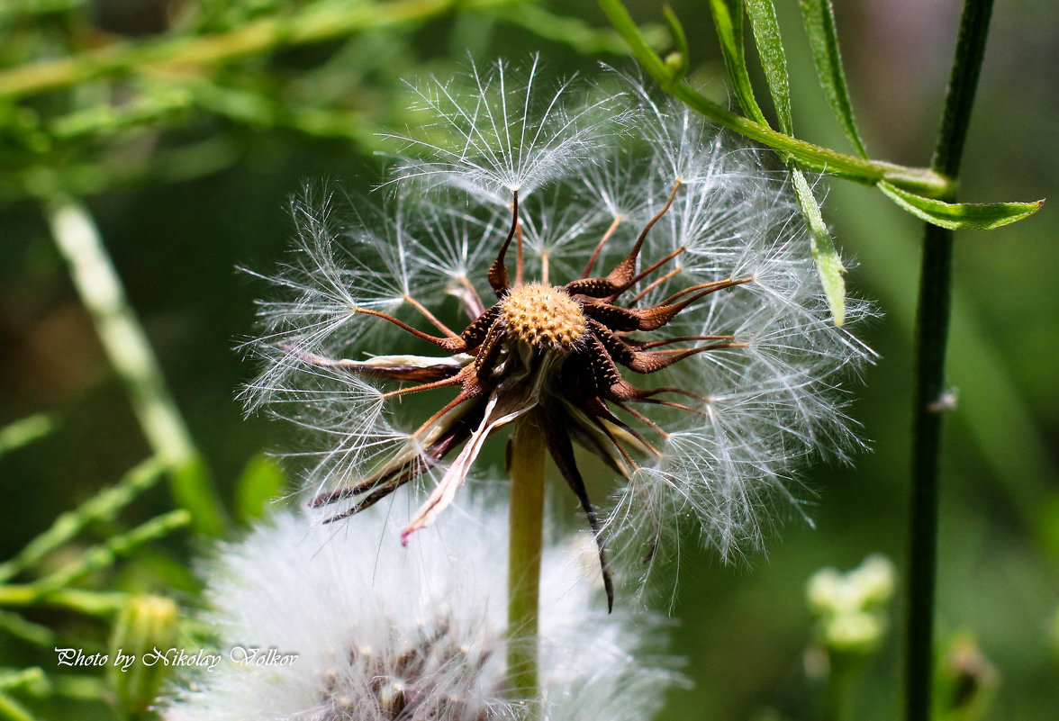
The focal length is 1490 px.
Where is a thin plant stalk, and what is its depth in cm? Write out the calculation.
Position in the image: (133, 361)
Edge pixels: (60, 202), (216, 533)
Apparent span = sqrt((216 - 60)^2 + (533 - 202)^2) = 366 px
Real span ≈ 3.8 cm
Distance from the camera = focal length * real span / apparent span = 1490 * 3.8 / 366 = 15.5 cm
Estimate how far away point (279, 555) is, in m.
0.110
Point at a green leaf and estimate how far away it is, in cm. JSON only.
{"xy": [960, 210], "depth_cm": 8.4}
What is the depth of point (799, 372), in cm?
9.6
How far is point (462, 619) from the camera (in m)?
0.106
